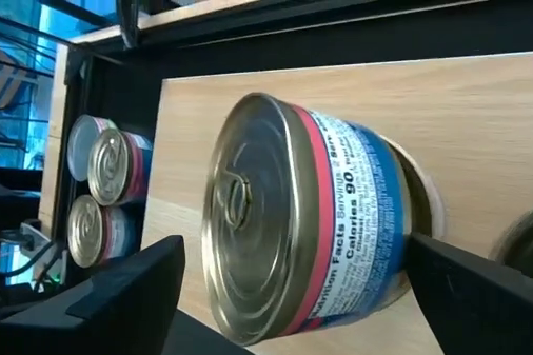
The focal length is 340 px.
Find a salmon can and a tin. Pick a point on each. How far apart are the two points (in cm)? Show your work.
Salmon can: pixel (321, 194), depth ≈ 9.8 cm
Tin: pixel (90, 125), depth ≈ 42.8 cm
Offset across the image ≈ 25.1 cm
Depth offset = 42.8 - 9.8 = 33.0 cm
Total distance = √(offset across the image² + depth offset²) = √(25.1² + 33.0²) = 41.5 cm
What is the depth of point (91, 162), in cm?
39.1
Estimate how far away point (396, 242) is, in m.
0.106
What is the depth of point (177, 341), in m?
0.357
